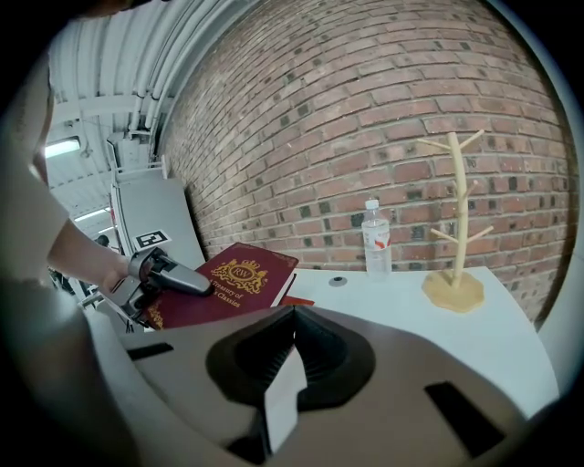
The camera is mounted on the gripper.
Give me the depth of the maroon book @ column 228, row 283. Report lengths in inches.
Approximately 7.6 in.
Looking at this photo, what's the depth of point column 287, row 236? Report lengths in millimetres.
Approximately 580 mm.
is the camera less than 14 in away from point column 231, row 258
Yes.
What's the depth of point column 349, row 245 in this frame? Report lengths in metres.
Approximately 0.452 m.
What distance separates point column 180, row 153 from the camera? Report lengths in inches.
Approximately 37.4 in.
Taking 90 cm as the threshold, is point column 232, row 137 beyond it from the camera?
No.
